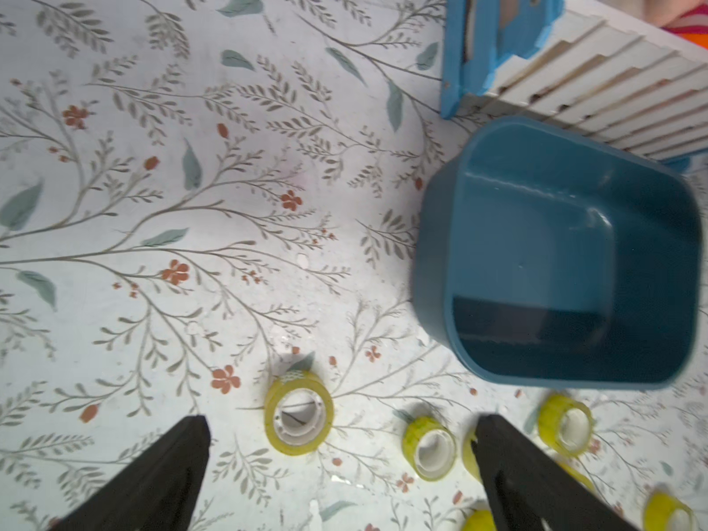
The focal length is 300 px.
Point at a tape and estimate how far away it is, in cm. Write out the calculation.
Location: (298, 402)
Edge pixels: (264, 413), (333, 413)
Apparent size = 333 − 264 = 69 px
Actual size ≈ 4.6 cm
Distance from the camera = focal length × actual size ÷ apparent size = 300 × 4.6 ÷ 69 = 20.0 cm
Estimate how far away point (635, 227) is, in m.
0.294
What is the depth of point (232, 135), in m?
0.208
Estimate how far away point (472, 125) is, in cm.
26.6
